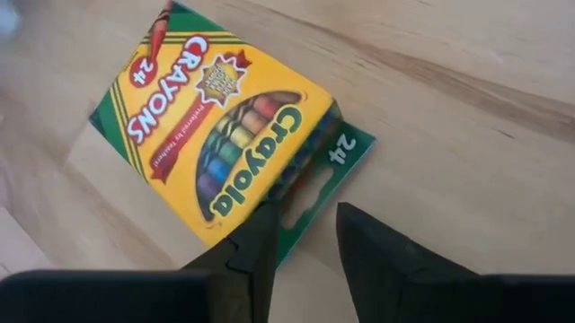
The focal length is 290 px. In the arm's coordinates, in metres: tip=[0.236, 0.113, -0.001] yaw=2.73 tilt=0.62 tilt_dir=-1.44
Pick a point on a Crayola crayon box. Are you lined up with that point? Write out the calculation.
Crayola crayon box: pixel (218, 122)
Where the gripper would land if it went straight down: (322, 212)
Offset right in the image: about -0.032 m
Offset up in the image: about 0.033 m
Image right, in the arm's axes = (cos(yaw), sin(yaw)) = (cos(2.73), sin(2.73)) = (-0.916, 0.400)
Image up, in the arm's axes = (-sin(yaw), cos(yaw)) = (-0.400, -0.916)
Move = offset right * image right + offset up * image up = -0.032 * (-0.916, 0.400) + 0.033 * (-0.400, -0.916) = (0.016, -0.043) m
New position = tip + move = (0.236, 0.113) + (0.016, -0.043) = (0.252, 0.070) m
Distance to move = sqrt(0.016^2 + (-0.043)^2) = 0.046 m
Lined up (within 0.02 m)? 0.046 >= 0.02, so no
